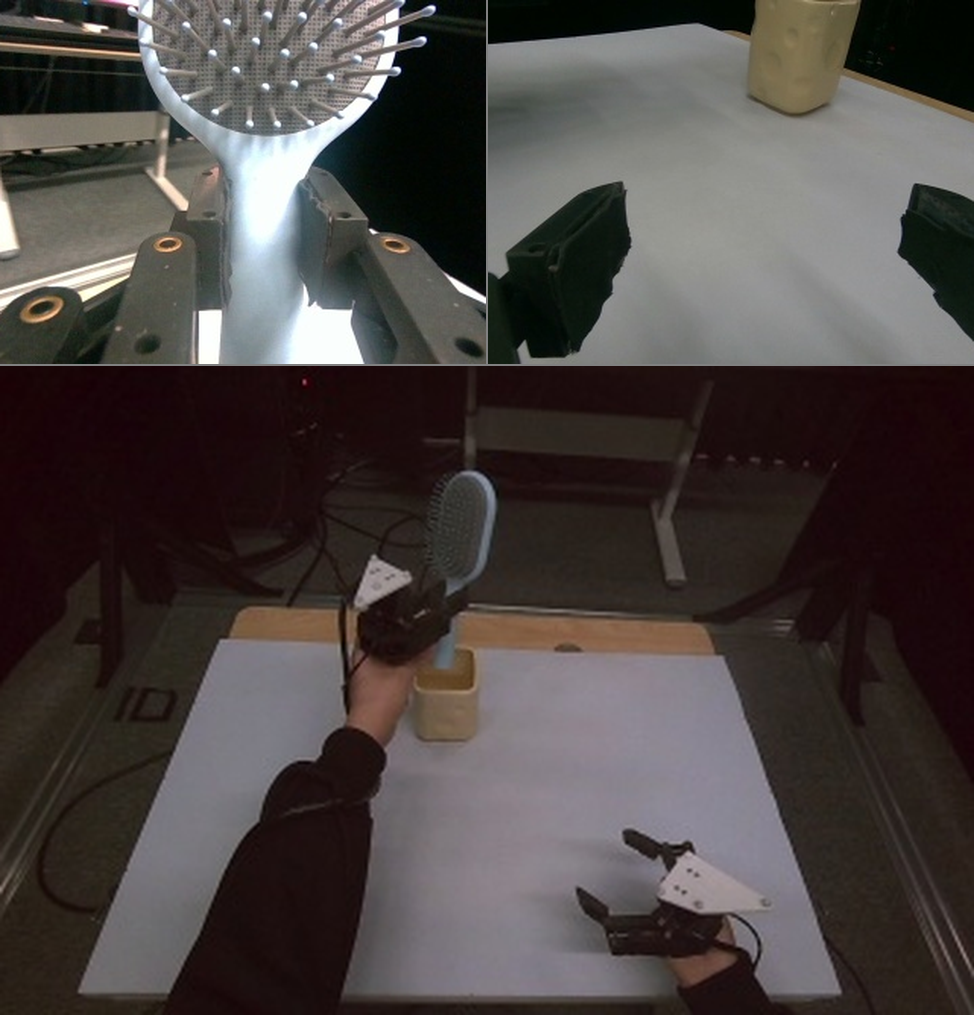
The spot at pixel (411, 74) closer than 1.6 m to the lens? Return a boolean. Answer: True
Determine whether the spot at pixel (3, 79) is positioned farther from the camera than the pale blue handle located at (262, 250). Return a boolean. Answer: True
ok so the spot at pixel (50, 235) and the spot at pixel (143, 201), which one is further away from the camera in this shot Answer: spot at pixel (143, 201)
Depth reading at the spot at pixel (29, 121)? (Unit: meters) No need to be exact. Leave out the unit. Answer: 1.3
